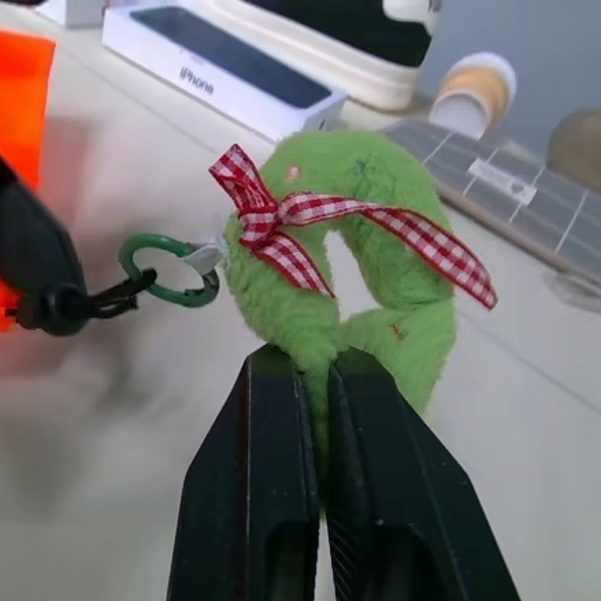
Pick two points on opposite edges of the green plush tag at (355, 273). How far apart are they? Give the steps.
Physical span ≈ 5.9 cm
Opposite edges: (291, 137), (421, 413)
Apparent span = √((421 - 291)² + (413 - 137)²) = 305 px
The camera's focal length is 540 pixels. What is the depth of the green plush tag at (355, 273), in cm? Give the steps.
Depth = focal length × physical span / apparent span = 540 × 5.9 / 305 = 10.4 cm
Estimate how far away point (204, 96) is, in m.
0.396
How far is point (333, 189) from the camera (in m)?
0.100
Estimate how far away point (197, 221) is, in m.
0.284
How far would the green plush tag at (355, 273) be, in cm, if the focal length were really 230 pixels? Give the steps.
Depth = focal length × physical span / apparent span = 230 × 5.9 / 305 = 4.4 cm
